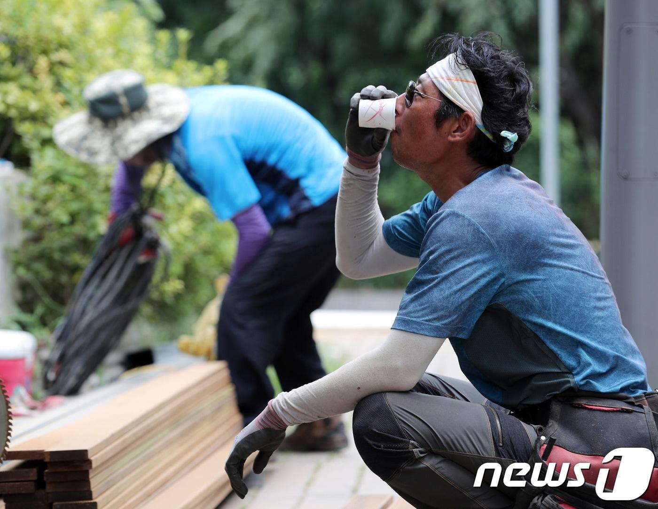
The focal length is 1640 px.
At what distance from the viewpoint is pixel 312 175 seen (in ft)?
25.8

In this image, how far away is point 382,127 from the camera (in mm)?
4918

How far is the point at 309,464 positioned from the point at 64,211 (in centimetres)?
388

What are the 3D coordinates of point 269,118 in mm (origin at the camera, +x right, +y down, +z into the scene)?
(-288, -651, 7879)

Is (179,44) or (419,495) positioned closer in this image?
(419,495)

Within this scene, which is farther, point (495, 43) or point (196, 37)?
point (196, 37)

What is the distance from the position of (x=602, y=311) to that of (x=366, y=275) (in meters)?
1.37

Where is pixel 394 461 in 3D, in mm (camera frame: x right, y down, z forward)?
(182, 576, 4566)

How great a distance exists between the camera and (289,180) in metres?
7.93

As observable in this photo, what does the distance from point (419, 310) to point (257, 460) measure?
982 mm

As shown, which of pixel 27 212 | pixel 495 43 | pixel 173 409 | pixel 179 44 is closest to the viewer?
pixel 495 43

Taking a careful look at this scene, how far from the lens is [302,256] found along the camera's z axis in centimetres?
770

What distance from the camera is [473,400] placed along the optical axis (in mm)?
5289

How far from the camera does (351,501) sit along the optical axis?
6.22 meters

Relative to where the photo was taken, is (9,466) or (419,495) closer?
(419,495)

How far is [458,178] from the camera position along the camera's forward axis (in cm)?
492

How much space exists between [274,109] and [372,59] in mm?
21324

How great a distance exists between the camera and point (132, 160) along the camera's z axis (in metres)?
8.38

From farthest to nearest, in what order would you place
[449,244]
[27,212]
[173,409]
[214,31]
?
[214,31]
[27,212]
[173,409]
[449,244]

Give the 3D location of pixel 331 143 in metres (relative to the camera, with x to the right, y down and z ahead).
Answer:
(0.01, -0.56, 8.26)

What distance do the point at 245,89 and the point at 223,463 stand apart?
6.90 feet

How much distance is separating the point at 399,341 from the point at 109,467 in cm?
179

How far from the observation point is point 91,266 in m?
9.72
